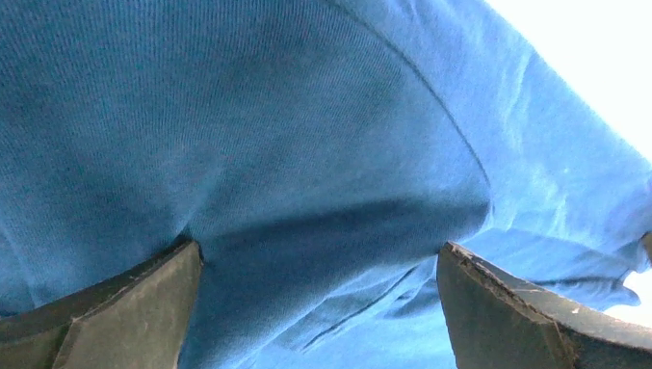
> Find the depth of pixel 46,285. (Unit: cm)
12.2 centimetres
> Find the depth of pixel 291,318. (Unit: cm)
15.7 centimetres
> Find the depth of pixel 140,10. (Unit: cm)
9.8 centimetres
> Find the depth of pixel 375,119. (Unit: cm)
14.1 centimetres
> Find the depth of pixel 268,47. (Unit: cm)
11.6 centimetres
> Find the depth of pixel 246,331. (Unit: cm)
15.1 centimetres
